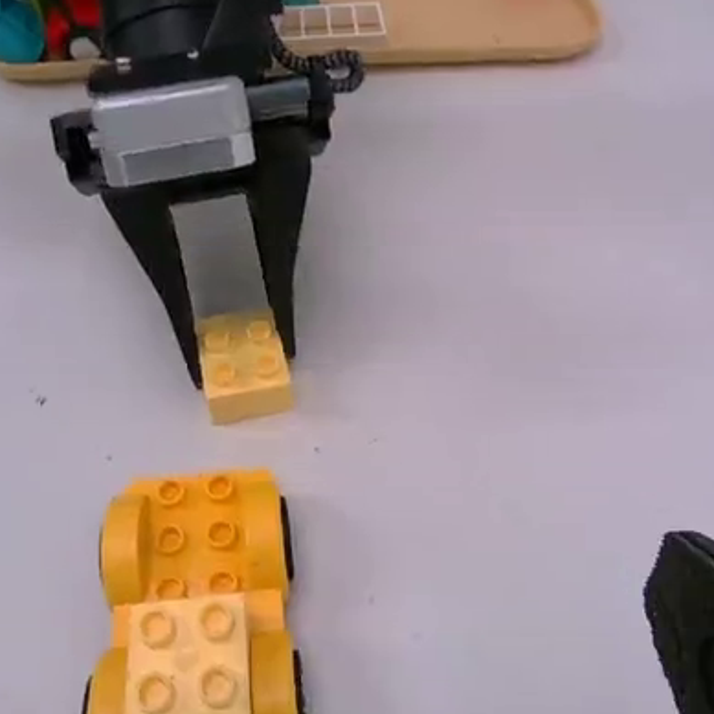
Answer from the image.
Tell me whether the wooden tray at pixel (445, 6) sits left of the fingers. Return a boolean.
False
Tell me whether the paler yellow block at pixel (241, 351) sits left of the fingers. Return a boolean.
True
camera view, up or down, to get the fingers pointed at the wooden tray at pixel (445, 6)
up
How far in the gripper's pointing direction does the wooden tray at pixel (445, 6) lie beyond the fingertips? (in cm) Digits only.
43.8
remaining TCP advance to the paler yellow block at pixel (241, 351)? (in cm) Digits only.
17.4
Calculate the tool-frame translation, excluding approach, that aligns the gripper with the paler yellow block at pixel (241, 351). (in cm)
2.7 left, 6.2 down
